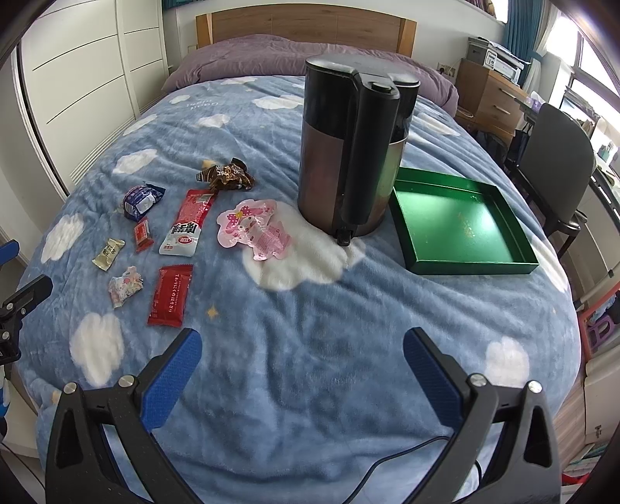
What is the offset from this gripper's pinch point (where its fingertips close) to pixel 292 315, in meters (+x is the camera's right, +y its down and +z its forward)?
(-0.013, 0.028, 0.144)

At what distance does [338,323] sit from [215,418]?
0.176m

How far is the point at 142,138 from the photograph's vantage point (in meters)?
0.555

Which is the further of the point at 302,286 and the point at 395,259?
the point at 395,259

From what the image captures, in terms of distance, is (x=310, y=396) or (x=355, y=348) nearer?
(x=310, y=396)

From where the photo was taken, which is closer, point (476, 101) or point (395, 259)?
point (395, 259)

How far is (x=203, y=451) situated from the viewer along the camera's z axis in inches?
6.97

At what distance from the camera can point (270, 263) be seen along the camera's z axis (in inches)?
12.30

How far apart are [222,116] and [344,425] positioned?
0.758 meters

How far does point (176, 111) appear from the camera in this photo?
0.670m

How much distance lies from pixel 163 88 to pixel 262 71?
57.5 cm

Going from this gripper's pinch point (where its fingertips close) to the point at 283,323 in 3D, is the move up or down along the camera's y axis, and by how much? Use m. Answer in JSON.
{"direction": "down", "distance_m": 0.036}

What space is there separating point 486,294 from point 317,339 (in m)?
0.264

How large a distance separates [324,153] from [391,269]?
0.557 ft

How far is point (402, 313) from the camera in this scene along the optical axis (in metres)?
0.269

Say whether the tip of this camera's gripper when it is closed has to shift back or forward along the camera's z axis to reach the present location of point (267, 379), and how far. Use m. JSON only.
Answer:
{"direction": "forward", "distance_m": 0.102}

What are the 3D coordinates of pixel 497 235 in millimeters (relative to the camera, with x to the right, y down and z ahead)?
(389, -48, 356)

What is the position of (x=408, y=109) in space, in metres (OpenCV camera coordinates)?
(0.113, -0.160, 0.198)

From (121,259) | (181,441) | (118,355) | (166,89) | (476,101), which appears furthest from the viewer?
(476,101)

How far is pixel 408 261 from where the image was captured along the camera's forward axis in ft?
1.012

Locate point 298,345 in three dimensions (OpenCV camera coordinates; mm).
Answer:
(-4, 94, 253)

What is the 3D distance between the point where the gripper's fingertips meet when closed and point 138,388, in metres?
0.091

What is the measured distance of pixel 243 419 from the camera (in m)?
0.201

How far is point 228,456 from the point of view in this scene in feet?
0.576

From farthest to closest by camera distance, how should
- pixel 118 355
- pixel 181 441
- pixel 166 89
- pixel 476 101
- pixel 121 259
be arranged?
pixel 476 101 → pixel 166 89 → pixel 121 259 → pixel 118 355 → pixel 181 441

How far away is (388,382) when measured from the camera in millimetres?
224

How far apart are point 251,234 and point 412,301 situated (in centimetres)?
23.8
